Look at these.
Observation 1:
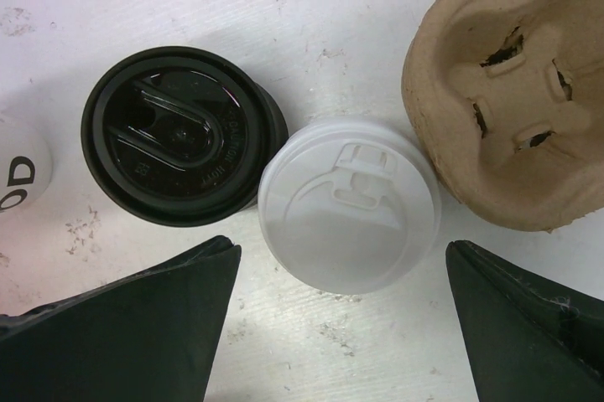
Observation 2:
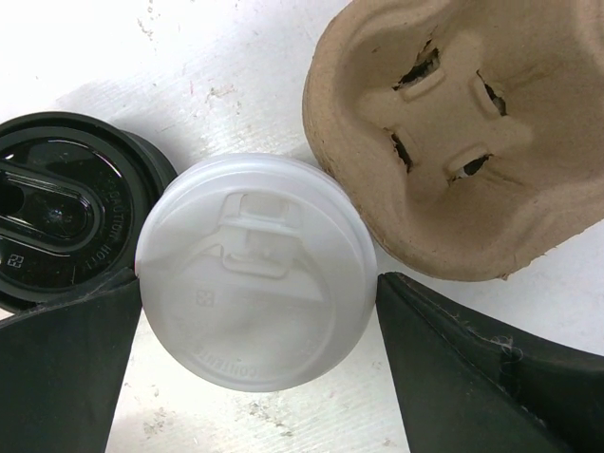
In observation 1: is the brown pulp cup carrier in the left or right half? right
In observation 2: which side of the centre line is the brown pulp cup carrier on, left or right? right
